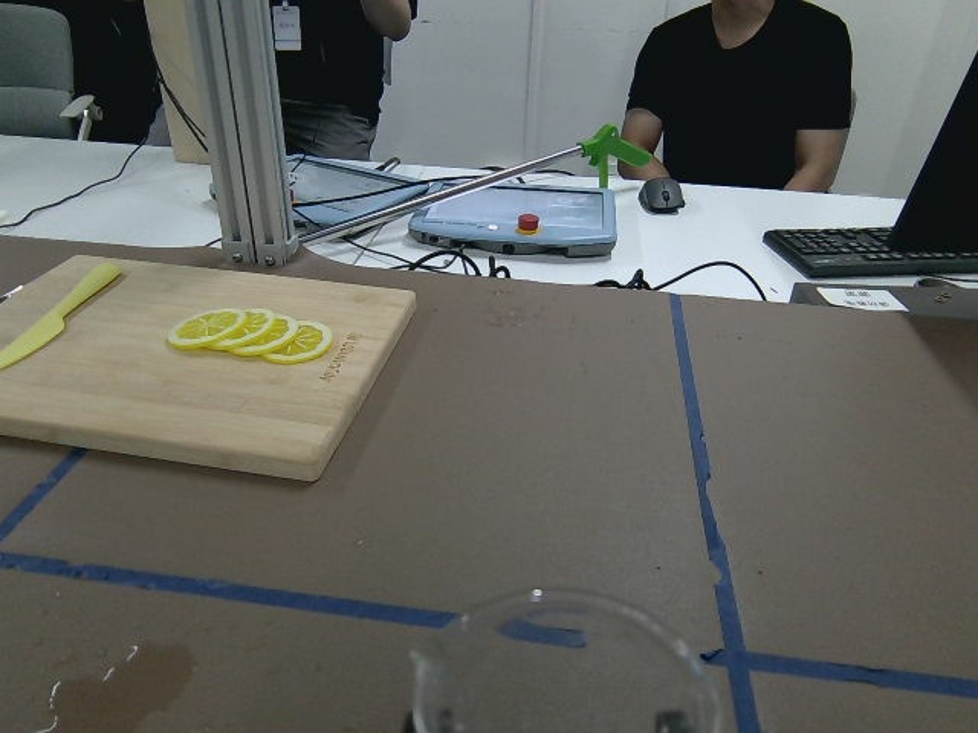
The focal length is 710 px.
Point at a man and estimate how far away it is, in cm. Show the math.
Location: (741, 80)
Endpoints: (632, 83), (850, 99)
Size in the image = sqrt((850 - 632)^2 + (99 - 83)^2) = 219 px
Real size ≈ 46.4 cm
Distance from the camera = focal length * real size / size in the image = 710 * 46.4 / 219 = 150.4 cm
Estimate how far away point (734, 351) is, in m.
0.585
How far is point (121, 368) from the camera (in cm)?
50.1
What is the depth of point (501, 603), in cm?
35.7
